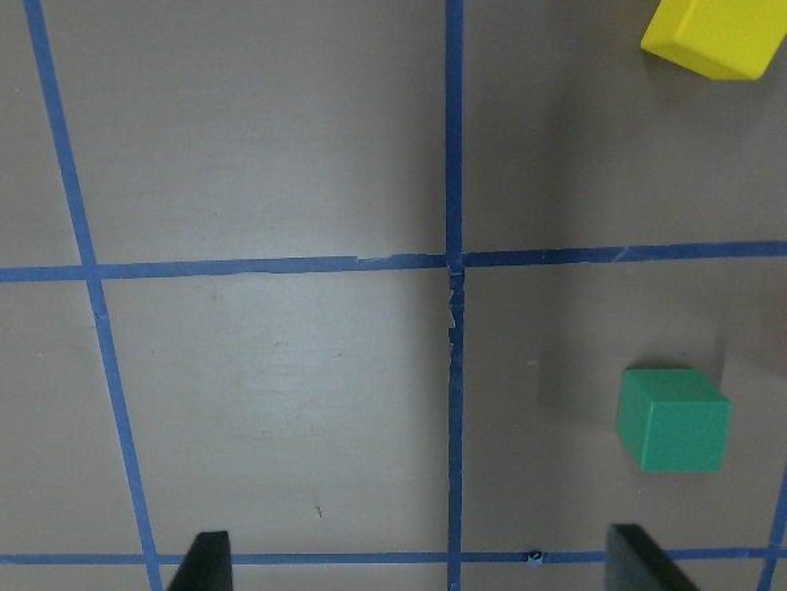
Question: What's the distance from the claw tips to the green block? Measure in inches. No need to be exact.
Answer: about 11 inches

